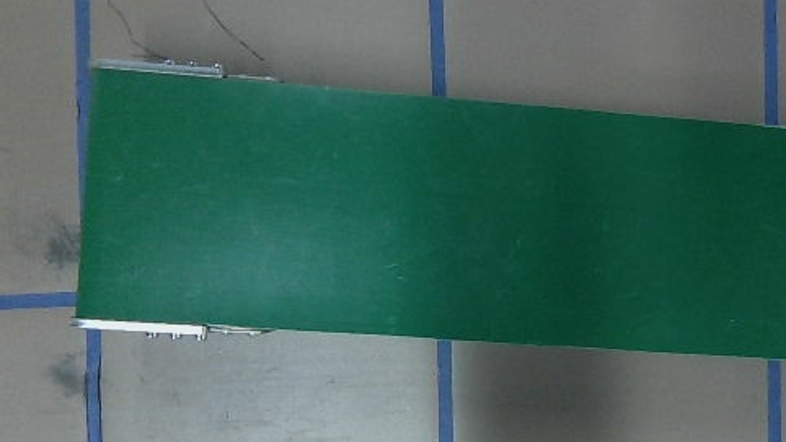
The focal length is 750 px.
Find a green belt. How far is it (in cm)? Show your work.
Position in the image: (255, 204)
Endpoints: (546, 343), (558, 110)
Span in pixels = √((558 − 546)² + (343 − 110)²) = 233 px
Actual span ≈ 14.6 cm
Distance from the camera = focal length × actual span ÷ span in pixels = 750 × 14.6 ÷ 233 = 47.0 cm
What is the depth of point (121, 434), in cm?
52.3
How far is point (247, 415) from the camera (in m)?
0.529
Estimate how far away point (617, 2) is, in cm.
54.5
